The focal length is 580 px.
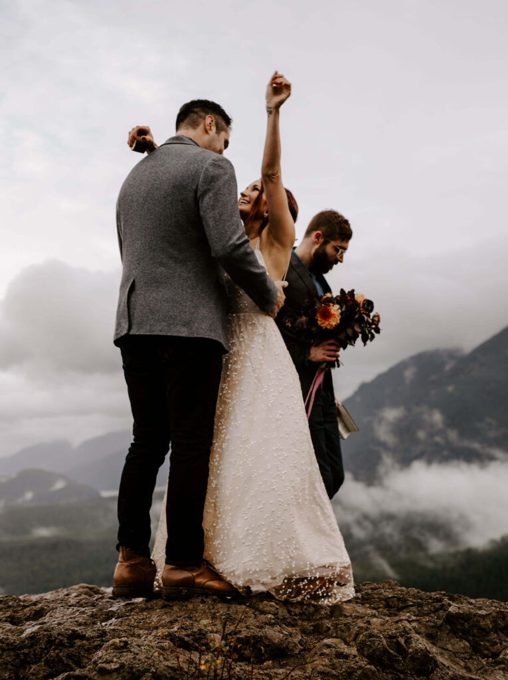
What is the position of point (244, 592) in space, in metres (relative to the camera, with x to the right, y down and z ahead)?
(-0.05, 1.48, 3.42)

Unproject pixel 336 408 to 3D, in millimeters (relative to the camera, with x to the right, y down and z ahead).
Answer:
(730, 604, 5156)

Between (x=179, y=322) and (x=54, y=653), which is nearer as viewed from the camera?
(x=54, y=653)

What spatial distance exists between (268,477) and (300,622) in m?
0.83

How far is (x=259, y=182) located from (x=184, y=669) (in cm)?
311

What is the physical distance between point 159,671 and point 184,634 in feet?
1.63

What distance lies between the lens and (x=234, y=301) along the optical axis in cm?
374

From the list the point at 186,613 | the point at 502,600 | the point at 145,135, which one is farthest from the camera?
the point at 502,600

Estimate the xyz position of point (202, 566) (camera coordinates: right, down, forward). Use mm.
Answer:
(-294, 1286, 3305)

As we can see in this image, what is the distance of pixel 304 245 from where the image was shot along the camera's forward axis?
5.11 m

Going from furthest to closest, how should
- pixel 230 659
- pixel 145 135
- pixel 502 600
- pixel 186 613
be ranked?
pixel 502 600
pixel 145 135
pixel 186 613
pixel 230 659

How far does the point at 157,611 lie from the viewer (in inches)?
124

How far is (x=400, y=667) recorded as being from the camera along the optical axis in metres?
2.75

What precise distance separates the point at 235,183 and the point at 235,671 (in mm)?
2432

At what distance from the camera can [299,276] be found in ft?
15.6

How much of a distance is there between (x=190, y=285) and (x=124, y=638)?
5.84 feet

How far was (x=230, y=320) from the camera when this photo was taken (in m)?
3.73

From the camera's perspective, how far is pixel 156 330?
3182 millimetres

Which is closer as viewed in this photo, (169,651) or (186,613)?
(169,651)

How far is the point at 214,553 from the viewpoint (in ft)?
11.3

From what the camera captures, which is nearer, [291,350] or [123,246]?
[123,246]

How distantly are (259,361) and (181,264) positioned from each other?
31.9 inches

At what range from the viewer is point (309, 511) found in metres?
3.60
